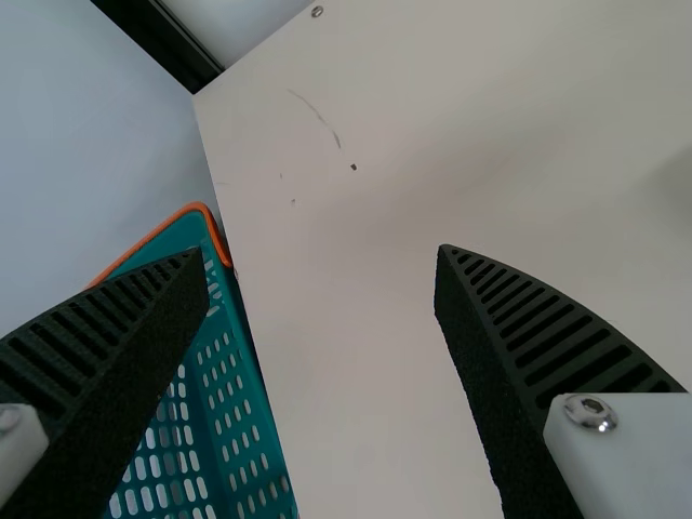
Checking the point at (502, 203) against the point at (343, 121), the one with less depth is the point at (502, 203).
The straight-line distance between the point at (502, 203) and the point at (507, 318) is 19.5 cm.
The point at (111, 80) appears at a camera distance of 48.2 cm.
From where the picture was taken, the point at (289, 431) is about 28.2 cm away.
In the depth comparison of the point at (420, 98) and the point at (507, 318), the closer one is the point at (507, 318).
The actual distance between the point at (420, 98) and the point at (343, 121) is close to 6.8 cm.
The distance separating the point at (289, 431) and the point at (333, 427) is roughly 3.3 cm.
